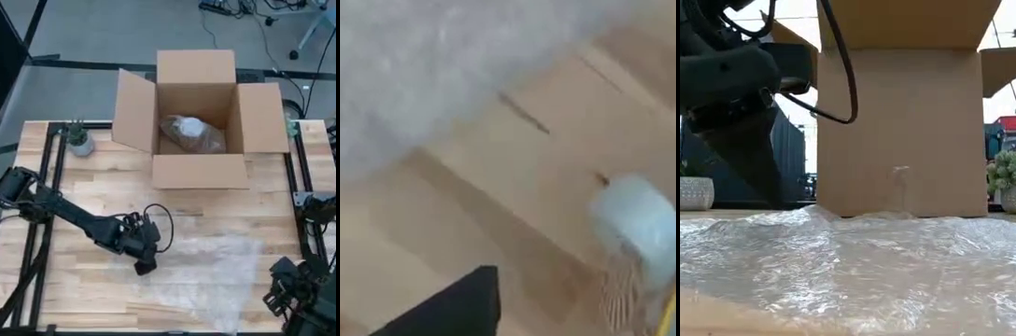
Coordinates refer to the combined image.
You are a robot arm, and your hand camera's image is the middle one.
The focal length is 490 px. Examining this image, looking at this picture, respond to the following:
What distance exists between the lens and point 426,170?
24.0 cm

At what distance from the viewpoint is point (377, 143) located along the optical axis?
0.239m

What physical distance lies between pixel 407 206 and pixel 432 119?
0.143 ft

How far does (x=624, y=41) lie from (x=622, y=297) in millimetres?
126

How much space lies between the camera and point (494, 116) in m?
0.241

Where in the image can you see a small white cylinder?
(640, 219)

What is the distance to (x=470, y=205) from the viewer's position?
24.0cm

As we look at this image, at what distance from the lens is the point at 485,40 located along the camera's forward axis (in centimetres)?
24.0

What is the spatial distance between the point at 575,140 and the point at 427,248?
0.292 ft

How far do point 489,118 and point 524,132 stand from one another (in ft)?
0.059

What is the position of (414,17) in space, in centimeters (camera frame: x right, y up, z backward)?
(-4.3, 7.0, -23.9)

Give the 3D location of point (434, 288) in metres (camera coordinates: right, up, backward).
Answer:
(-0.035, -0.059, -0.240)

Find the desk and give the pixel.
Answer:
[456, 226]

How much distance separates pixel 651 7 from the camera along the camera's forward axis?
0.243 meters

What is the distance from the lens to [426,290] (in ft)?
0.787

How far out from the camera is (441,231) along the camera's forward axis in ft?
0.787
